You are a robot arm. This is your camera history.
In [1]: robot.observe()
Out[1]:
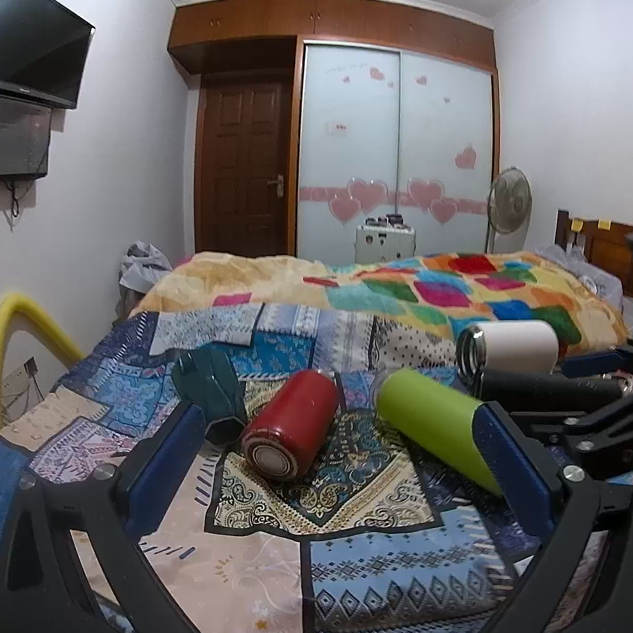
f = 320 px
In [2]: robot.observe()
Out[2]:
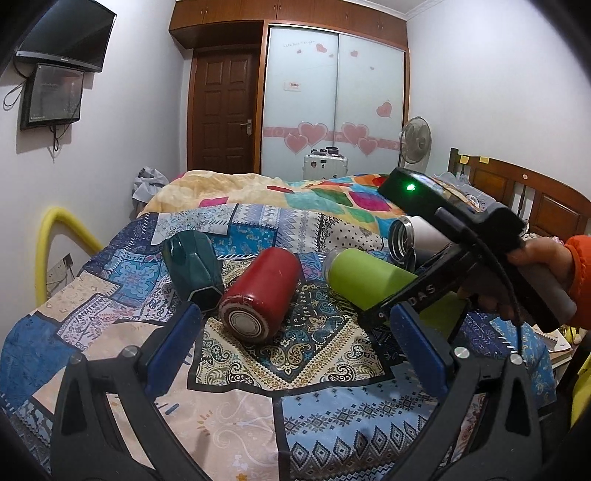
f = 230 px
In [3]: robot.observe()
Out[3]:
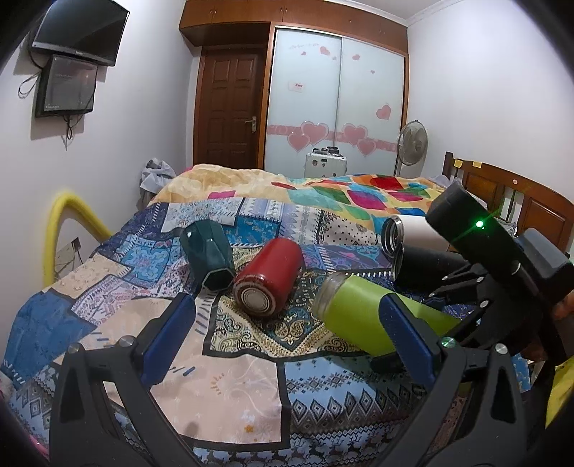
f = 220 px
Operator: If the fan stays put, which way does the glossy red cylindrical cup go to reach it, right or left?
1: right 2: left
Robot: 1: right
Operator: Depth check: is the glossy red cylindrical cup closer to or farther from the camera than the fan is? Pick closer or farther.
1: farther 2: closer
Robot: 2: closer
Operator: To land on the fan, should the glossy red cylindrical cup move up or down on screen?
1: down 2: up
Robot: 2: up
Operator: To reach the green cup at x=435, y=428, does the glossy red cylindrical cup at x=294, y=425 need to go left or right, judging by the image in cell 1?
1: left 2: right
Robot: 2: right
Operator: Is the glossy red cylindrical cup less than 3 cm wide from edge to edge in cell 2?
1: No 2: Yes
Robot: 1: No
